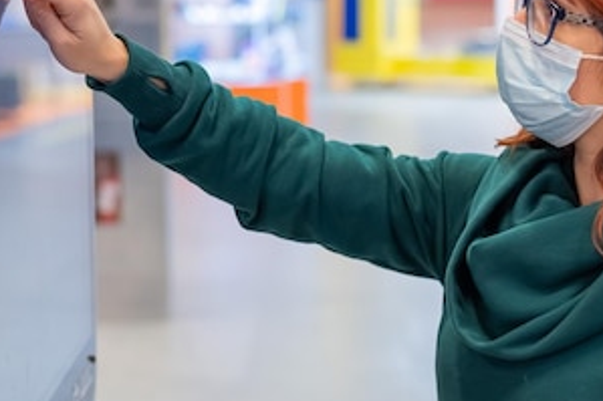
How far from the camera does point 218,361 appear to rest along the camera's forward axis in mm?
4634

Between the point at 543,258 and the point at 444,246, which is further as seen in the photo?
the point at 444,246

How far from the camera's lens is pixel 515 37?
1.49 metres

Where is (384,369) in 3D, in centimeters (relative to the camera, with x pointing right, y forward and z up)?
(28, 456, -57)

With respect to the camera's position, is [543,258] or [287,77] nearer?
[543,258]

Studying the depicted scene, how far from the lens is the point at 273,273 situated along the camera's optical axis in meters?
5.99

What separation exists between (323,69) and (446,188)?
14.0 m

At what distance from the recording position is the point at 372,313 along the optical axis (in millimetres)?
5287

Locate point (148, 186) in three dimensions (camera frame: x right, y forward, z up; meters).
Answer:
(-0.60, 5.27, 0.06)

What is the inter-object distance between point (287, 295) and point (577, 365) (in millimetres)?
4279

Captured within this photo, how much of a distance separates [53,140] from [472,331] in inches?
21.1

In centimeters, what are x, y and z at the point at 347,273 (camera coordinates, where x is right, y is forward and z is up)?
(21, 601, -32)

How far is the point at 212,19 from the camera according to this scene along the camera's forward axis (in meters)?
10.0

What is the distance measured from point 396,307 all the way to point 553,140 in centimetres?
393

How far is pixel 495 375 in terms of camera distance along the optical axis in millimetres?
1386

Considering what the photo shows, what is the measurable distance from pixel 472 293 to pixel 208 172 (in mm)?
341

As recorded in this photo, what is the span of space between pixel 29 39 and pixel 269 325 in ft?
12.1

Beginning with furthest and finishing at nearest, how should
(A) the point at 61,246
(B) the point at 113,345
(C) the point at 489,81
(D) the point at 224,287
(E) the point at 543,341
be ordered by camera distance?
(C) the point at 489,81, (D) the point at 224,287, (B) the point at 113,345, (A) the point at 61,246, (E) the point at 543,341

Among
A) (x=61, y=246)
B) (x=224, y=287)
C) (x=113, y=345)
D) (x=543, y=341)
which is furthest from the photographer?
(x=224, y=287)

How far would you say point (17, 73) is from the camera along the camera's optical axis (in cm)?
143

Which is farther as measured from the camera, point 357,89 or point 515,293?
point 357,89

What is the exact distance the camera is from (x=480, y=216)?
148 centimetres

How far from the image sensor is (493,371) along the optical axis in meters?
1.39
